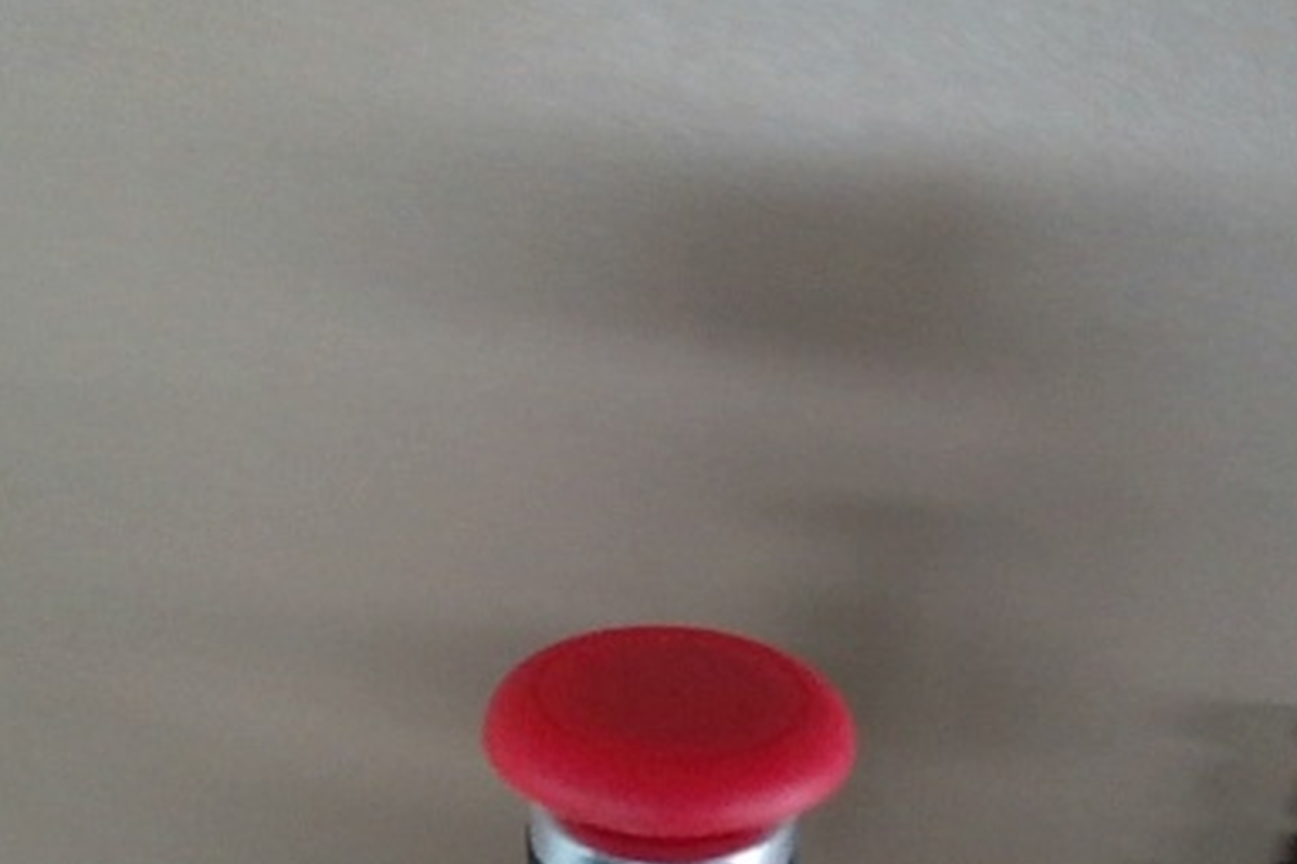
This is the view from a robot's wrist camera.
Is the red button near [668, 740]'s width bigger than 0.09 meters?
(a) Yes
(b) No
b
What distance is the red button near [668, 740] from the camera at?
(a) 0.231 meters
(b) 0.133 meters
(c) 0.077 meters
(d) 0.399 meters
b
